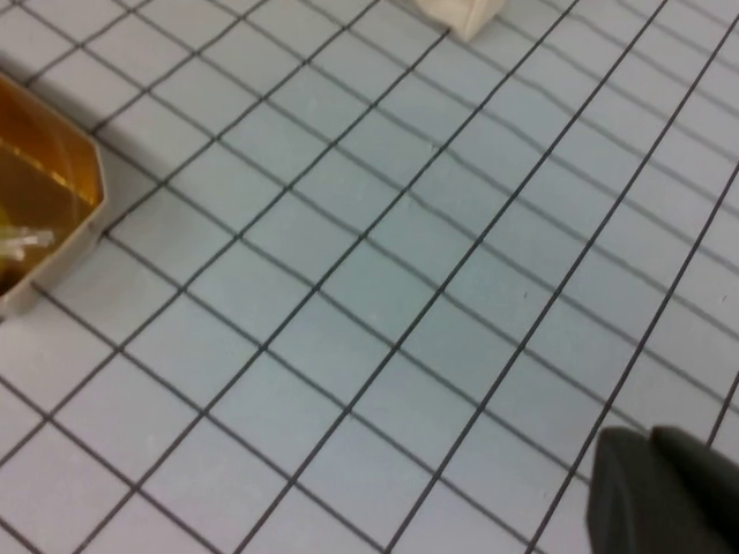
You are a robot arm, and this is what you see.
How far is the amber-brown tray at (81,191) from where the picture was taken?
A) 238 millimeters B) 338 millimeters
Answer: B
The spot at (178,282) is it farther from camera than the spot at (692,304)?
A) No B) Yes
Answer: A
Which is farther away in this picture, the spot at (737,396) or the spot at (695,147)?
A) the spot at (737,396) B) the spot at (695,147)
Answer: B
